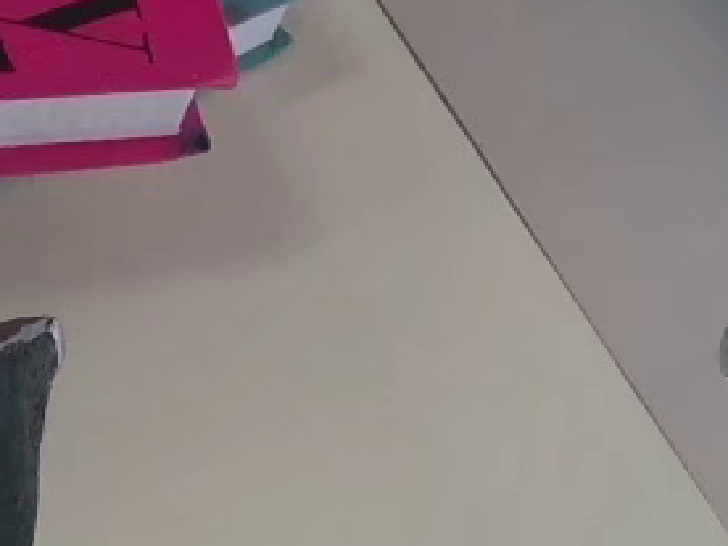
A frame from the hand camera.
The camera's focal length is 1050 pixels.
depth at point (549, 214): 320 millimeters.
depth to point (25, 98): 194 millimeters.
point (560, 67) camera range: 345 millimeters.
